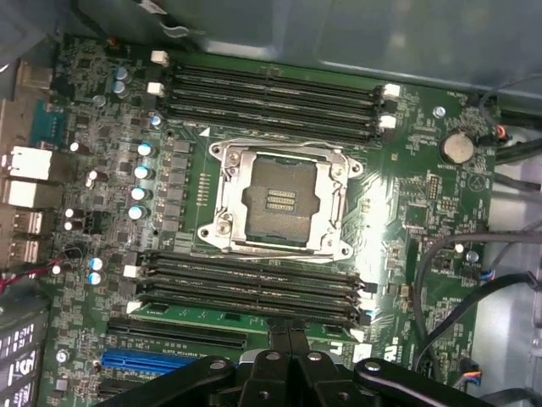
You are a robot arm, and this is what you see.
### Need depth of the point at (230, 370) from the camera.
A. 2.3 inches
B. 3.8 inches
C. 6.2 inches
B

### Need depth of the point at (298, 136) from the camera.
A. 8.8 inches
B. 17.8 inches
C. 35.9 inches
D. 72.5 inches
A

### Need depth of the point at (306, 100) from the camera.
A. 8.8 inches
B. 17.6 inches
A

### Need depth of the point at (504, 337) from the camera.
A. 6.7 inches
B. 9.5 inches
B

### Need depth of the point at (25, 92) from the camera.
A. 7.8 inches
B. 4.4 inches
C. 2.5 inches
A

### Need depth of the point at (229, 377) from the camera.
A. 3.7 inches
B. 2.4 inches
A

